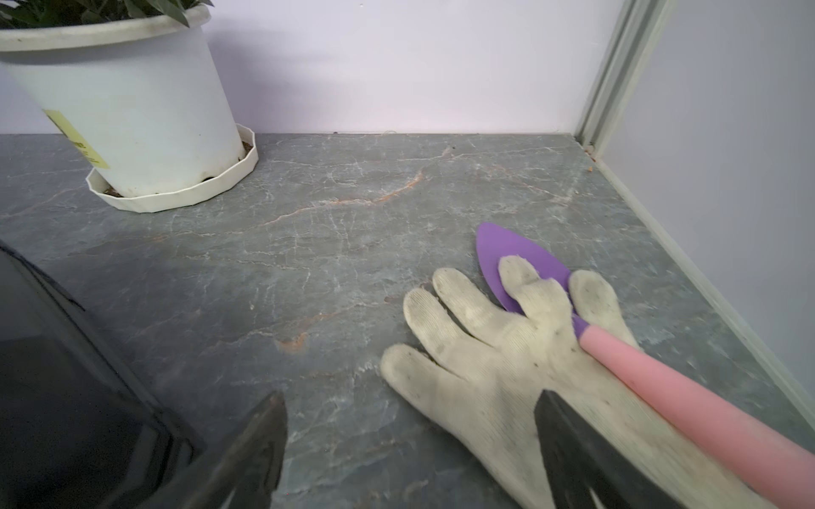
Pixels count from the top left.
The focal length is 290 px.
Prompt: Is the white work glove at (x=506, y=362) within a radius of 20 cm around the gripper fingertips?
Response: yes

Prompt: Robot self-check: advance 12 cm in gripper direction; still short of the pink handle at (x=661, y=374)?
Response: no

